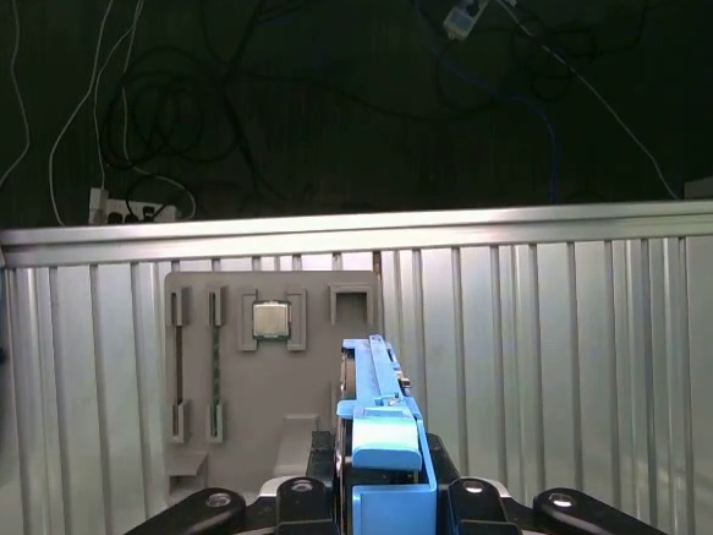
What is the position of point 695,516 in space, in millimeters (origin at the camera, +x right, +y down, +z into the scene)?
(359, 263, 511)

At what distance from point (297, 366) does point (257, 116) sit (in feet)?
3.258

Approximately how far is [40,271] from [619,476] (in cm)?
62.6

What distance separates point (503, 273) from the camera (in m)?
0.496

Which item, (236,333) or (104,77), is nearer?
(236,333)

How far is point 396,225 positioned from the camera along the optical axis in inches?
19.20

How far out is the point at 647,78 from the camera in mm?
1371

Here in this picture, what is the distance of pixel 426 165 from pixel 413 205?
0.113 meters

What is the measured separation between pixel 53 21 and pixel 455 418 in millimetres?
1463

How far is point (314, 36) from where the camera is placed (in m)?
1.309

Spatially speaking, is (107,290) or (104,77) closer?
(107,290)

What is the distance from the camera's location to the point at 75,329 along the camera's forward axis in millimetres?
472

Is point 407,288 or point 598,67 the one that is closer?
point 407,288

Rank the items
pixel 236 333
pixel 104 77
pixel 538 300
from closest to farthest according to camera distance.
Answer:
pixel 236 333 < pixel 538 300 < pixel 104 77

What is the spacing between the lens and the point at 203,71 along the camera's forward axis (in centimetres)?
129.4

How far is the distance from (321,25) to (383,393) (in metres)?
1.355

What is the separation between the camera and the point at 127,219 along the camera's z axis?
1245mm

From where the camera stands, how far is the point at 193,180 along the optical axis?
1297 millimetres

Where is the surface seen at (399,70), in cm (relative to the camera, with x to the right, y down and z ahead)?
(11.8, -54.2, 132.7)

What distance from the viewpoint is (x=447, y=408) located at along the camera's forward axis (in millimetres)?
494

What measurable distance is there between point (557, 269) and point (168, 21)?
49.42 inches

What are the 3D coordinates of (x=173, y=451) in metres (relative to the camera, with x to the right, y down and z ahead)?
(-0.175, 0.175, 0.458)

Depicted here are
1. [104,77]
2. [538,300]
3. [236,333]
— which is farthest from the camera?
[104,77]
